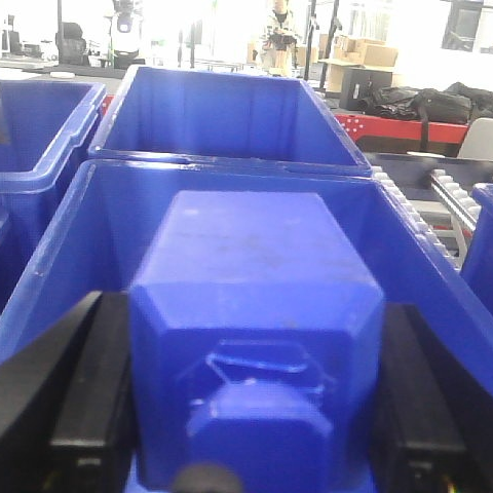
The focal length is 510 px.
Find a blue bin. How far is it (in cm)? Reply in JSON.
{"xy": [166, 115], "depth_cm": 101.6}
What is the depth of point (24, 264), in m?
0.496
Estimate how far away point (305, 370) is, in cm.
8.2
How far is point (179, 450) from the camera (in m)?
0.086
